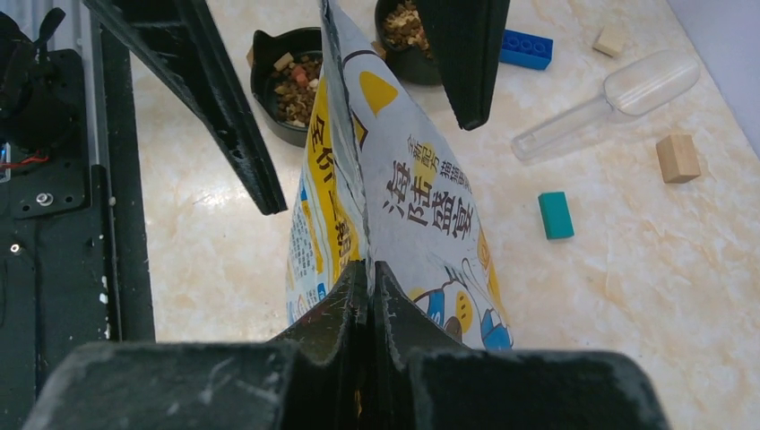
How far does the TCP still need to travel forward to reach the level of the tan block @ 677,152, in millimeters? Around 253 mm forward.
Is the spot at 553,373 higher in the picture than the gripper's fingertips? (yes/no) No.
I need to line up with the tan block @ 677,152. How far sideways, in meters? Estimate: 0.339 m right.
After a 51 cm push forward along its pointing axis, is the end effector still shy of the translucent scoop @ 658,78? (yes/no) No.
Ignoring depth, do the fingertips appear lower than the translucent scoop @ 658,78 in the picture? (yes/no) Yes.
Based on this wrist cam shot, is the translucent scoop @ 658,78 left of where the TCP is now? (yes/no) No.
